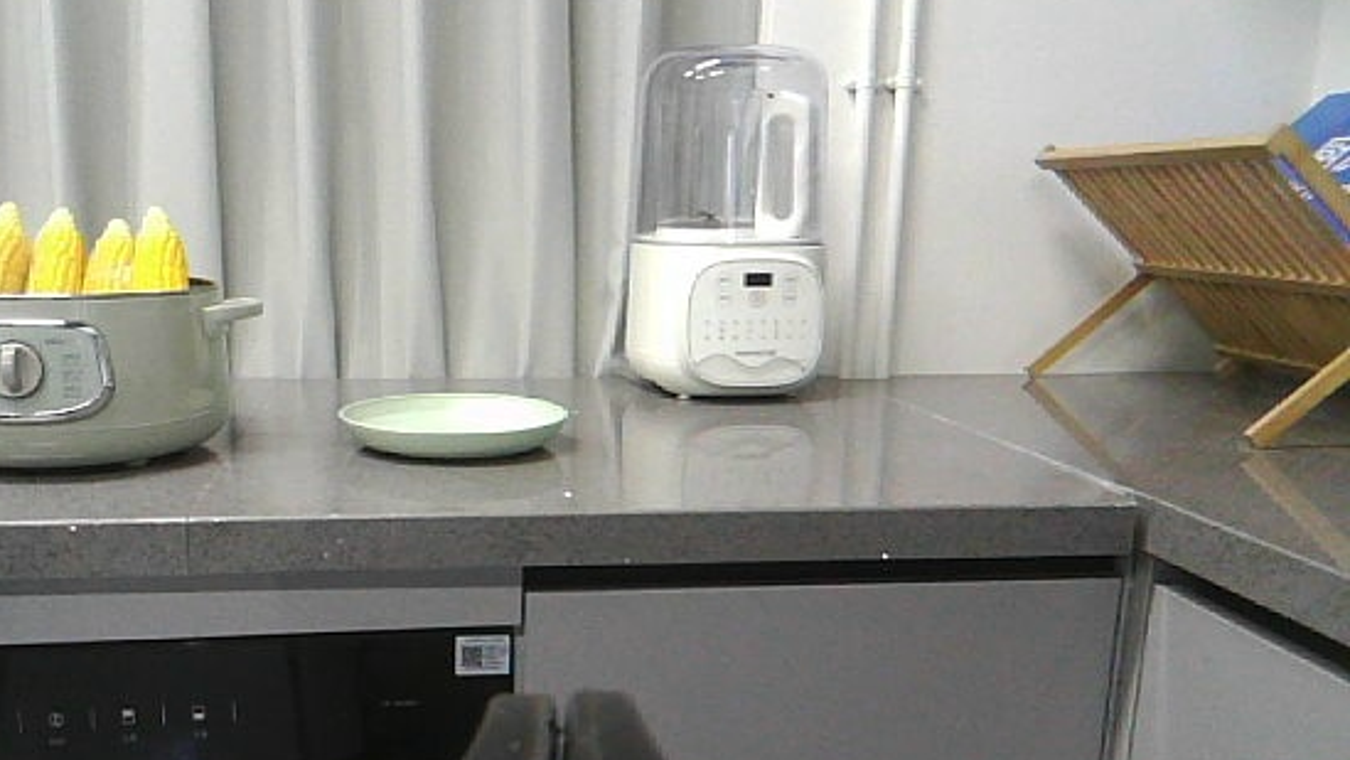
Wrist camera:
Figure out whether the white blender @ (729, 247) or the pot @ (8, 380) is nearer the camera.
The pot.
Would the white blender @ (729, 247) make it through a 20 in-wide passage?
Yes.
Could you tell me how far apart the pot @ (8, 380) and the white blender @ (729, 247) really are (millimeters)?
721 mm.
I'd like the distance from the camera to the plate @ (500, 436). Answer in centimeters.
99.2 cm.
